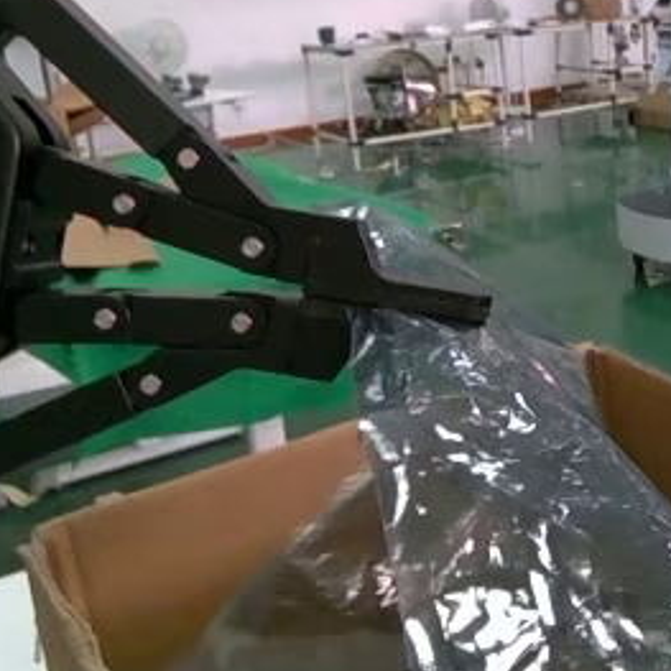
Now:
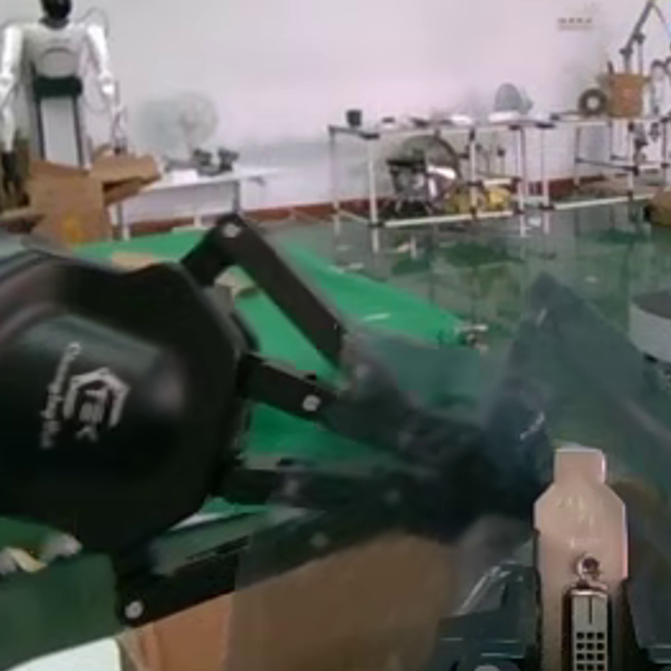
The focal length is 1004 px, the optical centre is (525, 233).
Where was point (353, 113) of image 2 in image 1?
[325, 30]
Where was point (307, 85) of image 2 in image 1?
[276, 5]
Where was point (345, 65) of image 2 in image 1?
out of view
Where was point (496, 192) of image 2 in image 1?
[476, 104]
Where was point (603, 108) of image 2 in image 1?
[581, 11]
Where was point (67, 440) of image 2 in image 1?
out of view
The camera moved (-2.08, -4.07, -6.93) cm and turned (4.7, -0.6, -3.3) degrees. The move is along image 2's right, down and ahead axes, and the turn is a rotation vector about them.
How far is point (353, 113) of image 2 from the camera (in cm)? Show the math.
Match in image 1: (325, 30)
Lens distortion: small
With the camera's turn undone = (325, 30) rotated by (-4.7, 0.6, 3.3) degrees = (348, 104)
Parallax in y = 104 - 113 = -9 px, too small to triangulate
Depth: about 638.9 cm
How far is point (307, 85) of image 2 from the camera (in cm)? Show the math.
Match in image 1: (276, 5)
Lens distortion: small
With the camera's turn undone = (276, 5) rotated by (-4.7, 0.6, 3.3) degrees = (302, 77)
Parallax in y = 77 - 85 = -8 px, too small to triangulate
Depth: about 641.0 cm
